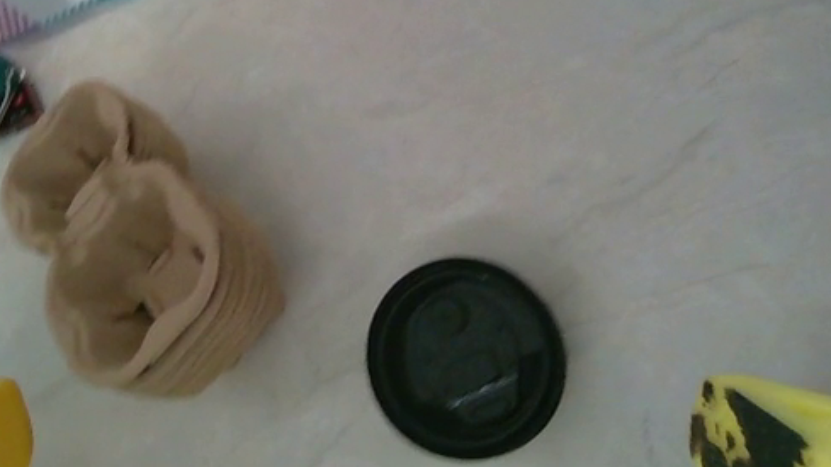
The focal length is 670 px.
To line up with the black lid at (466, 357), the gripper must shift right.
In the pointing direction, the distance still to close between the jaws and the black lid at (466, 357) is 17.6 centimeters.
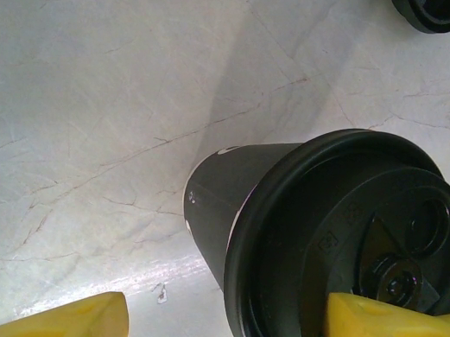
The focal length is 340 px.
To line up with the black lid at (437, 3), the gripper must shift right.
In the pointing direction, the distance still to close between the jaws and the black lid at (437, 3) is 19.4 centimeters.
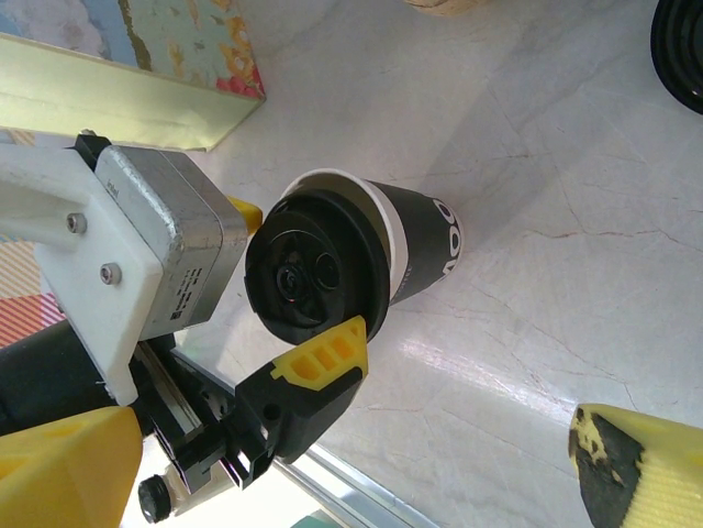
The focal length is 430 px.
To line up with the black lid at (319, 274), the gripper must shift left.
In the pointing direction, the distance still to close between the jaws and the black lid at (319, 274) is 11.8 centimeters.
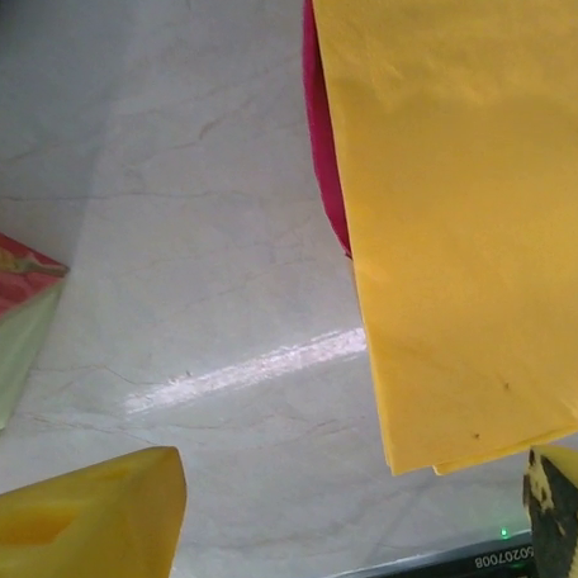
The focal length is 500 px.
To line up with the yellow sheet at (546, 137), the gripper must shift right.
In the pointing direction, the distance still to close between the jaws and the yellow sheet at (546, 137) is 8.2 centimeters.
